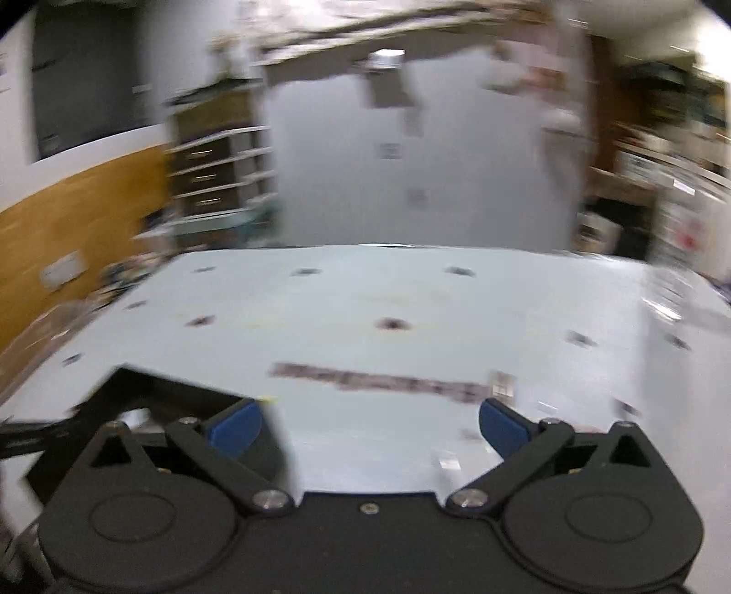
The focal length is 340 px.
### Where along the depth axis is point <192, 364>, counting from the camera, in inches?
~15.1in.

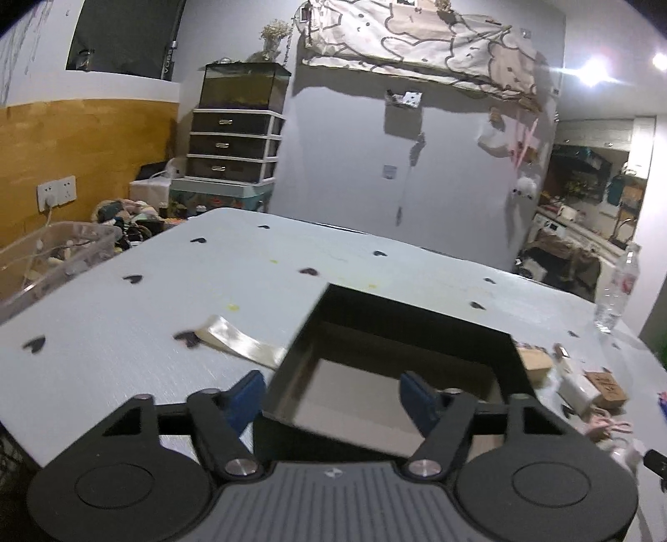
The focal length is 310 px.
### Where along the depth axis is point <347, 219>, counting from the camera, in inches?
~51.0in.

